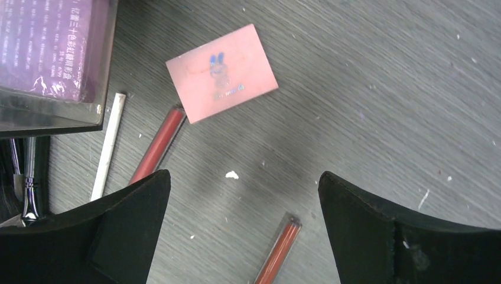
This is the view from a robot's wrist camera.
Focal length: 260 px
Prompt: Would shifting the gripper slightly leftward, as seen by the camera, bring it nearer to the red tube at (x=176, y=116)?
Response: yes

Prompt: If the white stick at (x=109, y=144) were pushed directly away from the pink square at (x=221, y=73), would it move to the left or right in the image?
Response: left

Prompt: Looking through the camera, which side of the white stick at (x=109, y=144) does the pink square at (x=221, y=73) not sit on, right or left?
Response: left

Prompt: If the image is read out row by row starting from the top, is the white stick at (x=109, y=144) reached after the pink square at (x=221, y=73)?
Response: yes

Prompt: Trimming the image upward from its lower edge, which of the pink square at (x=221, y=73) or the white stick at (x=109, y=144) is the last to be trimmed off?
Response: the pink square

